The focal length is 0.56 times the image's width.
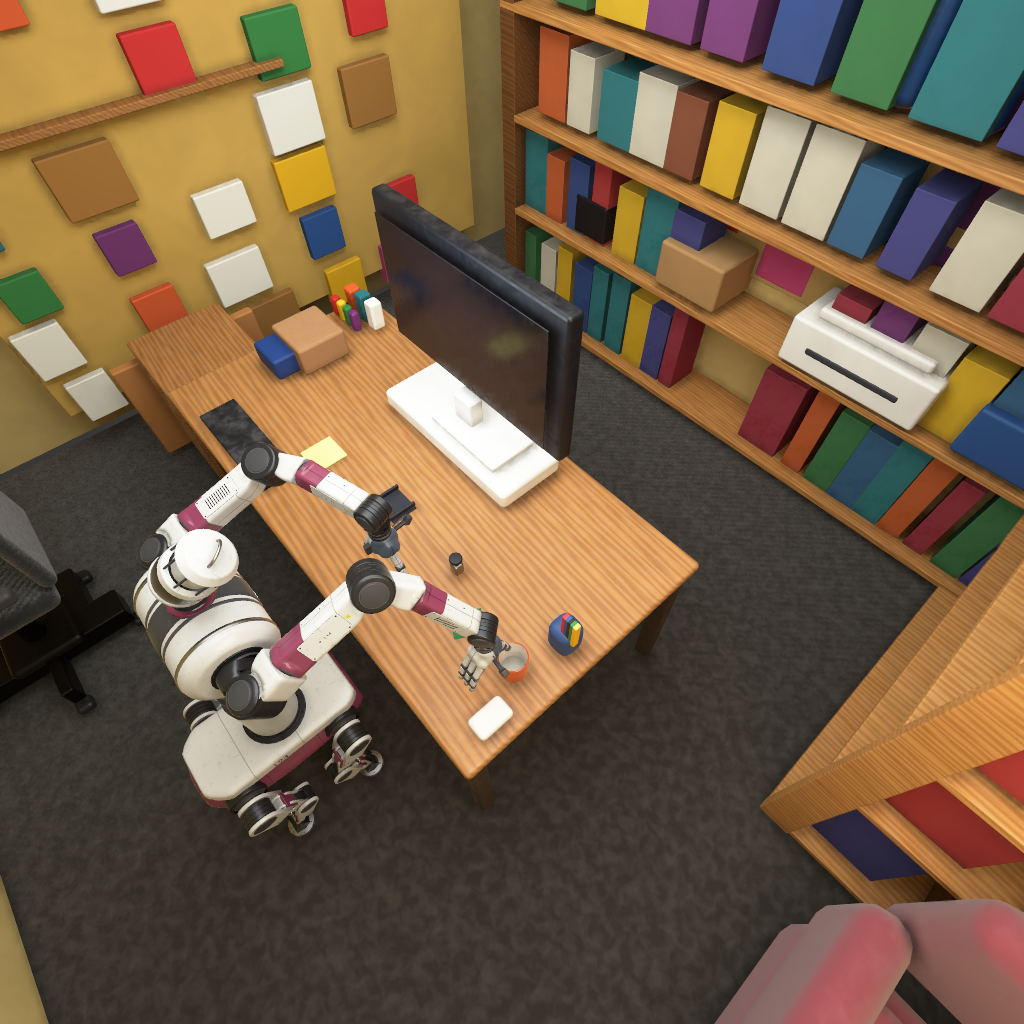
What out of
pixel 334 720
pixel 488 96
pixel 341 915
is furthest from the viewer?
pixel 488 96

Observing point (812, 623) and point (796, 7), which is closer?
point (796, 7)

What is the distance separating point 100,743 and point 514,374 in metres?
2.213

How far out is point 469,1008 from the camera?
1886 millimetres

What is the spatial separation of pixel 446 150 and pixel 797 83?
2.064 metres

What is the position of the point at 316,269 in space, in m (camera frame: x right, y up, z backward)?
(-1.126, 1.397, -3.408)

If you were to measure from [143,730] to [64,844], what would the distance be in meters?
0.430

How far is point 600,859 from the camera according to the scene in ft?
6.946

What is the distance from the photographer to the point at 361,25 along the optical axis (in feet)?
9.038

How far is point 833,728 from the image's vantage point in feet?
7.605

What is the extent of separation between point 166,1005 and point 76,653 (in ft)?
4.537

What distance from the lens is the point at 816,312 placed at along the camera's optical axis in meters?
2.471

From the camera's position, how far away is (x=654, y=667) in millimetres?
2520

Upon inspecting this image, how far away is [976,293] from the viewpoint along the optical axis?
2.002 meters

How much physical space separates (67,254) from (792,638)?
357.4 cm

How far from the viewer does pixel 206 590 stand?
47.79 inches

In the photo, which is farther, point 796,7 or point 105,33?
point 105,33

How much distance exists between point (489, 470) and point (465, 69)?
2.893 metres

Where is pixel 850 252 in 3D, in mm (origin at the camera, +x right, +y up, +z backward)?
(1279, 980, -2235)

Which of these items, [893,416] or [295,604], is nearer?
[893,416]

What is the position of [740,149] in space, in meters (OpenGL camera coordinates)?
(0.901, 1.429, -2.333)

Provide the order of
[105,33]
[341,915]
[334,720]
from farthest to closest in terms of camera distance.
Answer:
[105,33] → [341,915] → [334,720]

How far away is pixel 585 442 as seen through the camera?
3.256 meters
